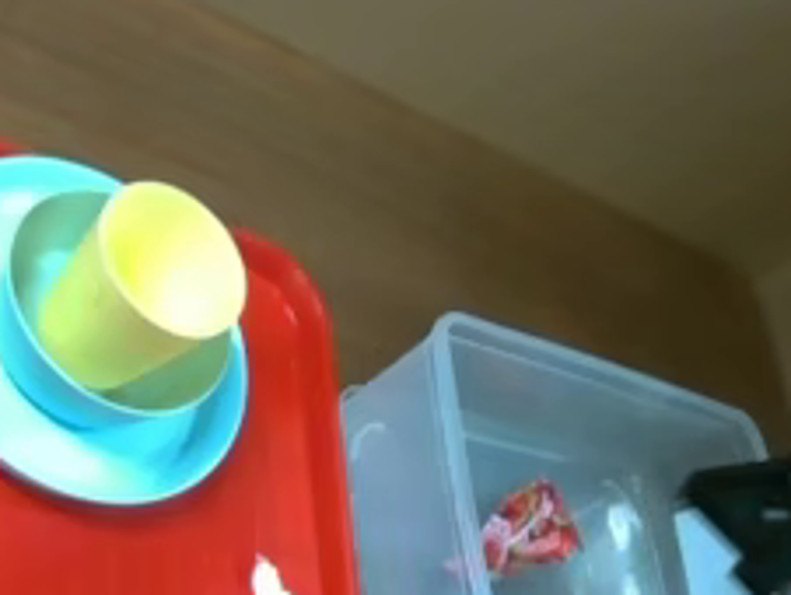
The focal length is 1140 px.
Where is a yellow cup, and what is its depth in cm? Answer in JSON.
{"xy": [152, 288], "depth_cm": 48.5}
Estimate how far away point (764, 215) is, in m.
1.016
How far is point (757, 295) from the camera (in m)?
1.095
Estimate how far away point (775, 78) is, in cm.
84.7
